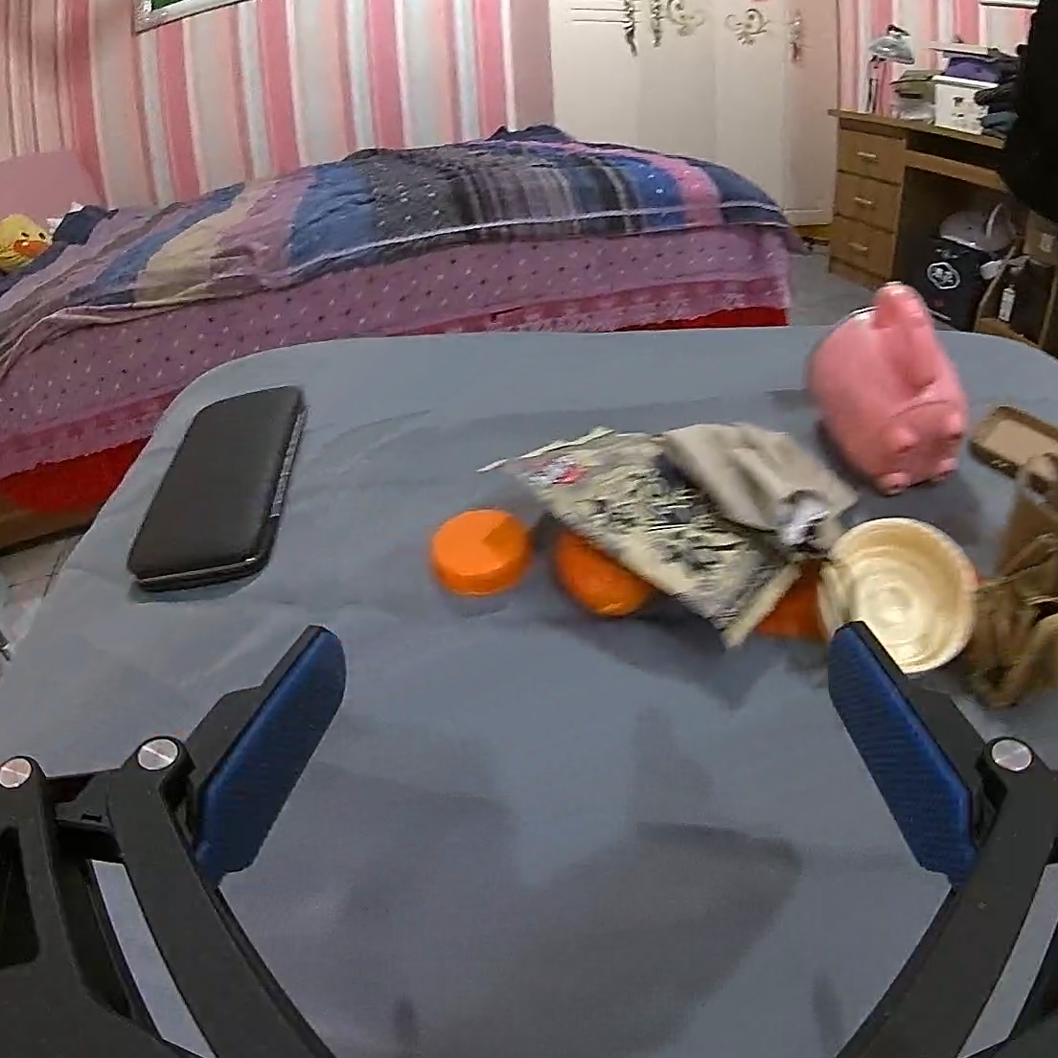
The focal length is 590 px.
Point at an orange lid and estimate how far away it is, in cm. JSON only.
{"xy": [483, 552], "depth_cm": 23.2}
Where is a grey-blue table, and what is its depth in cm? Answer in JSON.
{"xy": [536, 796], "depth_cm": 15.7}
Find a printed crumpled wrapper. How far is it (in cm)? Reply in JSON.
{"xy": [660, 528], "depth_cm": 21.8}
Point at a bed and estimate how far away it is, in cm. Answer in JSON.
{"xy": [354, 260], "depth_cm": 93.2}
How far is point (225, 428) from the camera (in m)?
0.31
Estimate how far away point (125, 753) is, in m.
0.15
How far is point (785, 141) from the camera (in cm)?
251.9
